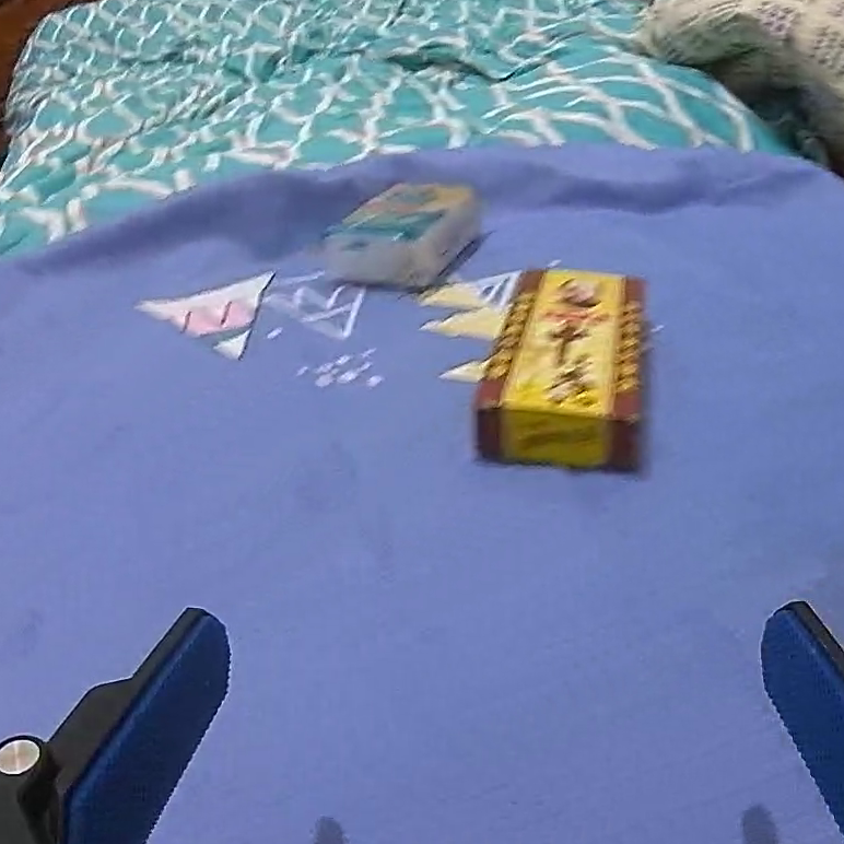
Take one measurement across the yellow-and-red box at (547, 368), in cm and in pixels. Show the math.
Physical size ≈ 6.2 cm
Endpoints: (481, 365), (643, 374)
Apparent size = √((643 - 481)² + (374 - 365)²) = 162 px
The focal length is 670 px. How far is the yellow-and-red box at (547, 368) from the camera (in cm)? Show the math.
Depth = focal length × physical size / apparent size = 670 × 6.2 / 162 = 25.6 cm
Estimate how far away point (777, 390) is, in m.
0.286
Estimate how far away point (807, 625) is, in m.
0.099
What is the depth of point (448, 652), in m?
0.185
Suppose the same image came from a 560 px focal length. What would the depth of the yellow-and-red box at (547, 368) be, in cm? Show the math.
Depth = focal length × physical size / apparent size = 560 × 6.2 / 162 = 21.4 cm
